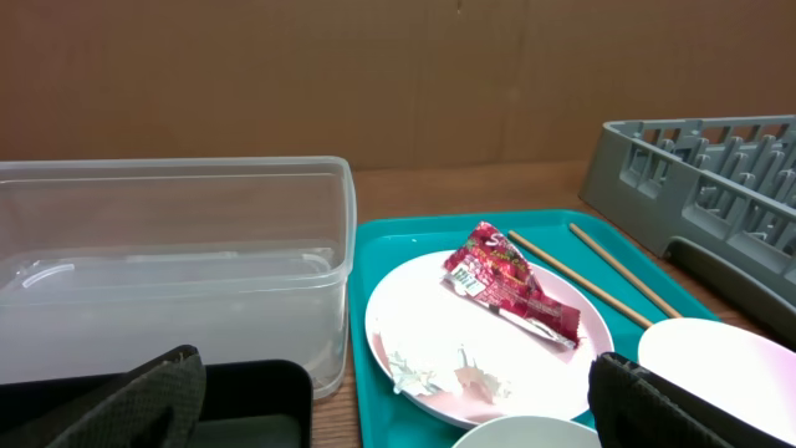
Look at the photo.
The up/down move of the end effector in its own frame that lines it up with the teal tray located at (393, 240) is 5.4 inches down.
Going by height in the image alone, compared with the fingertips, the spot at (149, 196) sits higher.
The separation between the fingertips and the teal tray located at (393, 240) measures 13.7 inches.
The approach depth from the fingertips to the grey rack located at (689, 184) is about 12.3 inches.
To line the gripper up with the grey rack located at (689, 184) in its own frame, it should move 11.6 inches right and 2.7 inches down.
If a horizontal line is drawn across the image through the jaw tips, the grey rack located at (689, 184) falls above it.
